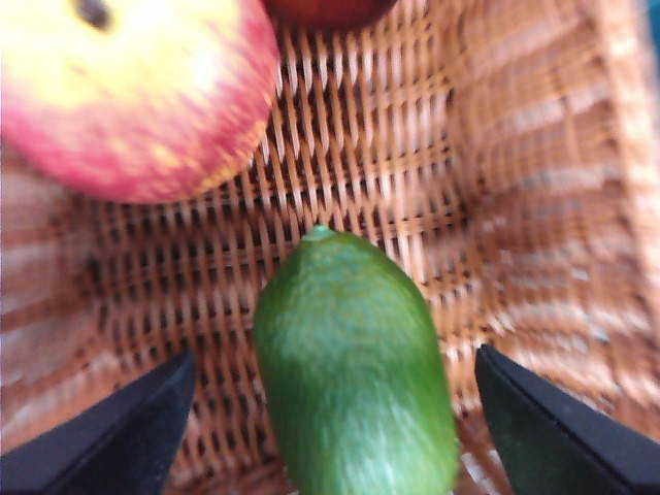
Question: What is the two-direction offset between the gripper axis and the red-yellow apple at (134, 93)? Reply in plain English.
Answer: Roughly 4.3 cm left and 6.7 cm up.

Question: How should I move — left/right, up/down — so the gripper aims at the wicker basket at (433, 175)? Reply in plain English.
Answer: Correction is 3.3 cm right and 3.6 cm up.

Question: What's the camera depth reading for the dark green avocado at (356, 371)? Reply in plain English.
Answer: Roughly 11.4 cm from the viewpoint.

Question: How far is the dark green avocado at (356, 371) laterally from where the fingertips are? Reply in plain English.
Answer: From here, 0.4 cm right.

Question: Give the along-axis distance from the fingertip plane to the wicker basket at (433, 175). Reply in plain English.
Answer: About 6.2 cm.

